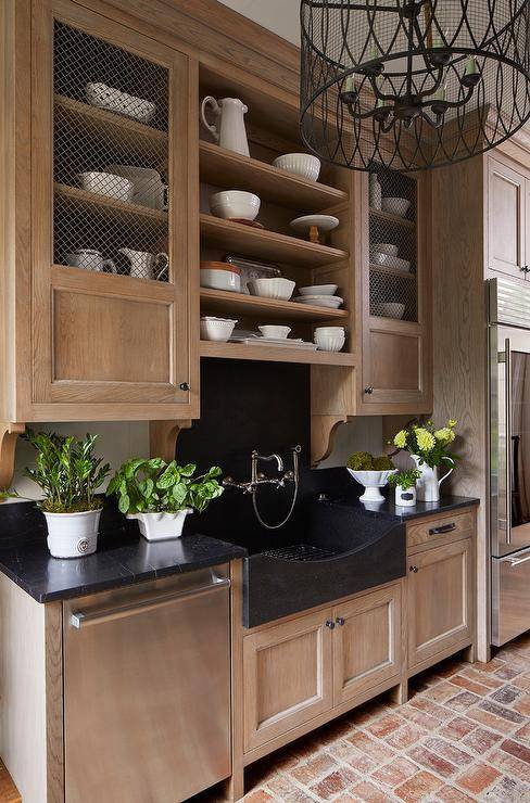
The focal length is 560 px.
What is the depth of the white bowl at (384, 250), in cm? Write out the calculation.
Edge pixels: (372, 245), (398, 252)
Physical span: about 12.7 cm
Span in pixels = sqrt((398 - 372)^2 + (252 - 245)^2) = 27 px
Depth = focal length * physical span / span in pixels = 560 * 12.7 / 27 = 263.4 cm
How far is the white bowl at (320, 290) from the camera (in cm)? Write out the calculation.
Edge pixels: (298, 290), (337, 289)
Physical span: about 17.6 cm
Span in pixels = sqrt((337 - 298)^2 + (290 - 289)^2) = 39 px
Depth = focal length * physical span / span in pixels = 560 * 17.6 / 39 = 252.7 cm
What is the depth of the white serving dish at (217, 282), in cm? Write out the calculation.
Edge pixels: (200, 278), (240, 282)
Physical span: about 15.4 cm
Span in pixels = sqrt((240 - 200)^2 + (282 - 278)^2) = 40 px
Depth = focal length * physical span / span in pixels = 560 * 15.4 / 40 = 215.6 cm
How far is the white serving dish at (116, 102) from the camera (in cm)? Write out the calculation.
Edge pixels: (84, 89), (154, 116)
Physical span: about 24.0 cm
Span in pixels = sqrt((154 - 84)^2 + (116 - 89)^2) = 75 px
Depth = focal length * physical span / span in pixels = 560 * 24.0 / 75 = 179.2 cm
